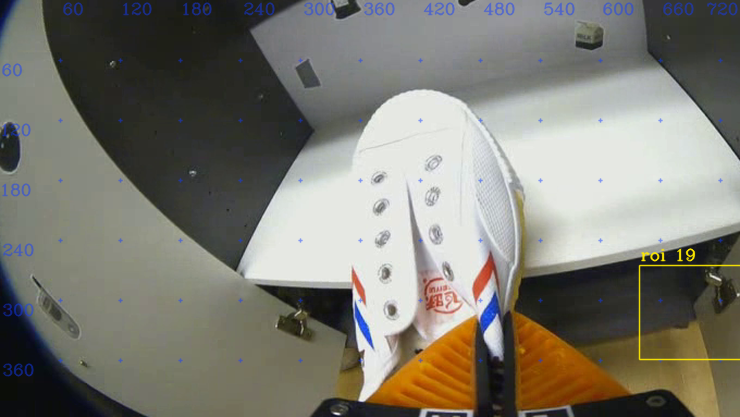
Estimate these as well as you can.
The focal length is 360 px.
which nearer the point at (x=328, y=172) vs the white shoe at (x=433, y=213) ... The white shoe at (x=433, y=213).
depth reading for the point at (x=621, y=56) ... 30.4 centimetres.
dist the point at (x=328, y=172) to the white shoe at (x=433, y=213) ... 30.1 centimetres.
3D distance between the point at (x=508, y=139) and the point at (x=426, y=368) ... 26.9 centimetres.
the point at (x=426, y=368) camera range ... 10.6 centimetres.
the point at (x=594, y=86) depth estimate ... 29.3 centimetres.
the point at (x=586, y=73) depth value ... 31.6 centimetres.
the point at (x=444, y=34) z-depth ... 35.4 centimetres.
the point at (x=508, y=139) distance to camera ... 30.6 centimetres.
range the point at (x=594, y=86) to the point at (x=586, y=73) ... 3.8 centimetres.
